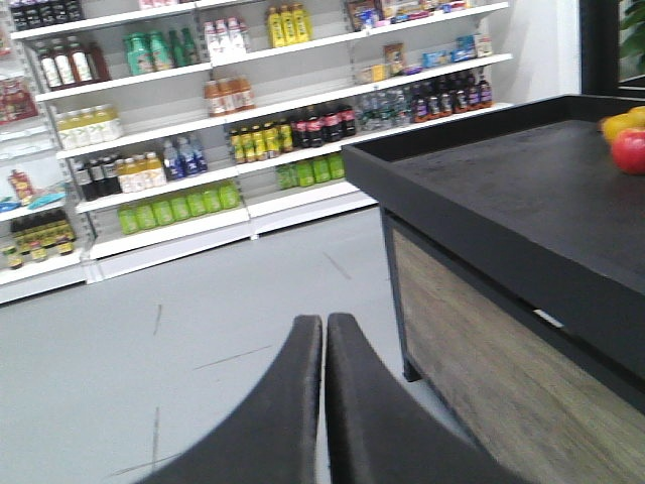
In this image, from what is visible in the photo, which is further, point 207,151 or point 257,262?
point 207,151

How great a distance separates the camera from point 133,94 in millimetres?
2848

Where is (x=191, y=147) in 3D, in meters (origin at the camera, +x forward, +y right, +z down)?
(2.817, -0.730, -0.451)

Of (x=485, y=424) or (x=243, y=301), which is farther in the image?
(x=243, y=301)

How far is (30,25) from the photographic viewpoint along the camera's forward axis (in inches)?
96.02

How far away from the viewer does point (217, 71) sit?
2.925 m

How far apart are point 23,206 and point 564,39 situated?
3054 millimetres

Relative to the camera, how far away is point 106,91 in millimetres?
2800

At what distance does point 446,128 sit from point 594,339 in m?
0.895

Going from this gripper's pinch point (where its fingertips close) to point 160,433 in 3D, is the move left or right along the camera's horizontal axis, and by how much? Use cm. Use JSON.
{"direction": "left", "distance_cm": 48.2}

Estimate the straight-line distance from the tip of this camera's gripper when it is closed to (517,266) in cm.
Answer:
62.0

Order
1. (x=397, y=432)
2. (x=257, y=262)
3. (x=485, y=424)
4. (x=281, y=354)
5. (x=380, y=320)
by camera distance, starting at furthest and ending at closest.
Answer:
(x=257, y=262) → (x=380, y=320) → (x=485, y=424) → (x=281, y=354) → (x=397, y=432)

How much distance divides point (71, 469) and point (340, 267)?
1318 millimetres

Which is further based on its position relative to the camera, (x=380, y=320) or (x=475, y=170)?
(x=380, y=320)

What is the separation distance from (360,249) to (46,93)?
1.898 metres

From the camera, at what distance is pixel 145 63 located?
8.449ft

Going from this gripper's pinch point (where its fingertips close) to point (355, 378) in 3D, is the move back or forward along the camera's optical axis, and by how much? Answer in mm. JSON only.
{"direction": "back", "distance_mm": 34}

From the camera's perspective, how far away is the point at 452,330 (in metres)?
1.114

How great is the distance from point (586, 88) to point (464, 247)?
91.2 cm

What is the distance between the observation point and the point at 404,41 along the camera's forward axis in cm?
318.9

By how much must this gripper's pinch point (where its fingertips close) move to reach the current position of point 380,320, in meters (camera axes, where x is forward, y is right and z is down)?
(1.745, 0.221, 0.317)

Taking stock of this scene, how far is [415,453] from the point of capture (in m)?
0.065

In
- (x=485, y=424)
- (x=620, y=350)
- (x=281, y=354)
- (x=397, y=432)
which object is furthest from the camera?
(x=485, y=424)

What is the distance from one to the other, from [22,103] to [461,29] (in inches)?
104.59

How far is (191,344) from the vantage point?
1.946 meters

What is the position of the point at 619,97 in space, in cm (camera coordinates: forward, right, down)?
(130.4, 77.4, -33.9)

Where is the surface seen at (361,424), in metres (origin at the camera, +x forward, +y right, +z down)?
(0.073, 0.006, 0.029)
